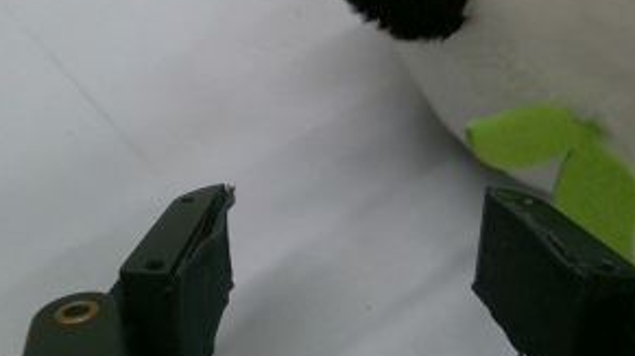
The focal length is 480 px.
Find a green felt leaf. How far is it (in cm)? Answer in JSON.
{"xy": [518, 136], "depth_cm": 10.7}
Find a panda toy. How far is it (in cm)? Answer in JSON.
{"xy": [585, 42], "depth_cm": 9.8}
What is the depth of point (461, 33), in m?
0.113
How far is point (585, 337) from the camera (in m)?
0.070
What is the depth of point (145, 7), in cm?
17.7
